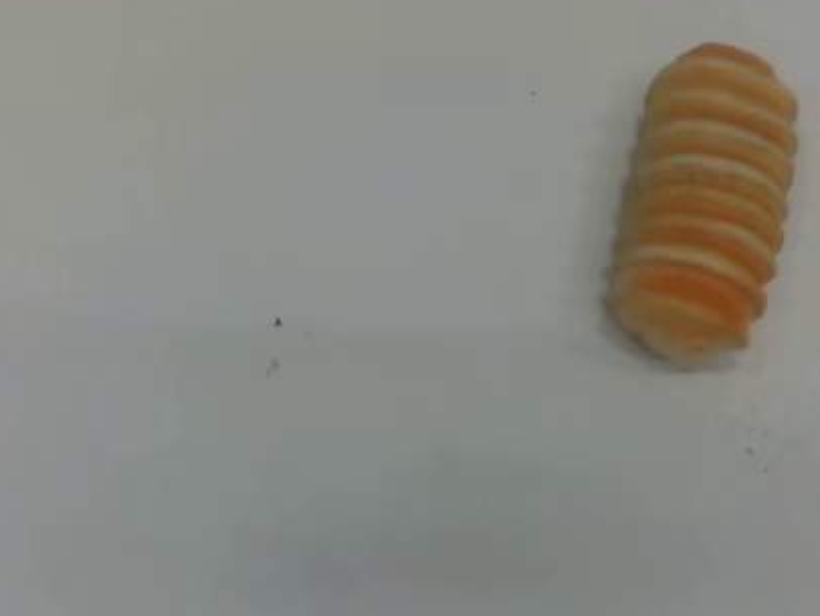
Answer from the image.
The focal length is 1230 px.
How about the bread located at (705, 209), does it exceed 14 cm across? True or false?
False.
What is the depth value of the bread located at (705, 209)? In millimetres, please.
It's about 456 mm away.
